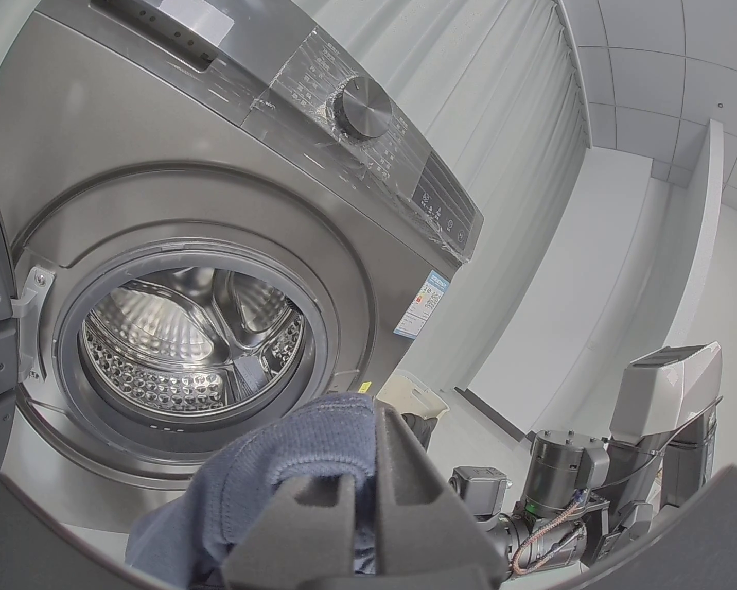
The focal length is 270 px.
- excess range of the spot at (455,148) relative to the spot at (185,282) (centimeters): 54.0
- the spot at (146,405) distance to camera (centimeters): 31.3
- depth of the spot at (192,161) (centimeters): 16.6
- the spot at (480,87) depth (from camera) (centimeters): 92.8
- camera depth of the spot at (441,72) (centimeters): 79.2
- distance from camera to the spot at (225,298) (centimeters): 52.2
